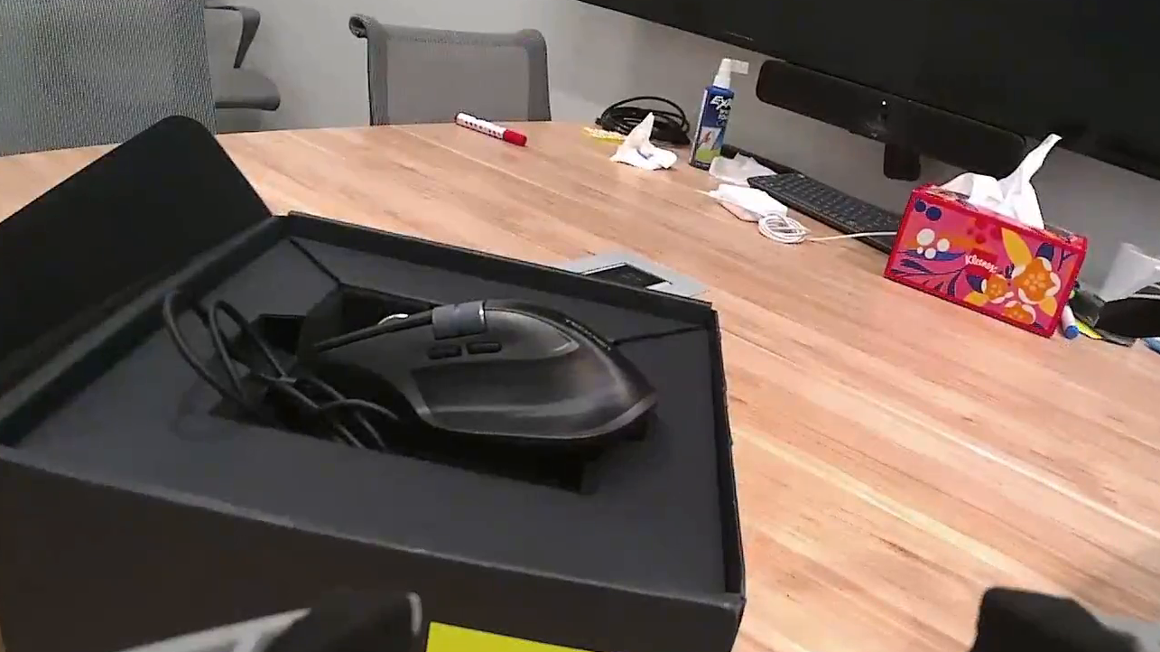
Judging by eye, the red floral tissue box is 1.091 m from the camera.
From one end to the other, the black mouse is roughly 0.117 m.
The estimated distance from the black mouse located at <505, 373> to the red floral tissue box located at <1003, 267> is 0.935 m.
The black mouse is at a depth of 0.277 m.
